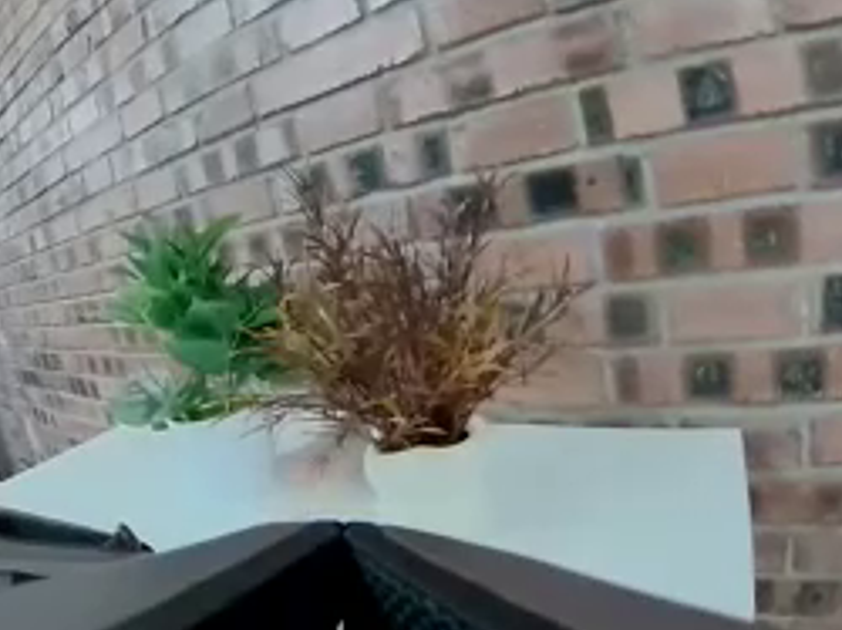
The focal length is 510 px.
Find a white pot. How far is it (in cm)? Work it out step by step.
Pixel: (422, 486)
Opposite edges: (372, 486), (483, 486)
Size in the image = 483 - 372 = 111 px
Physical size ~ 8.1 cm
Distance from the camera = focal length * physical size / size in the image = 510 * 8.1 / 111 = 37.2 cm
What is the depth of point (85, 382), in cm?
110.9
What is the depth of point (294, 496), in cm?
47.2
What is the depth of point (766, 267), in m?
0.35
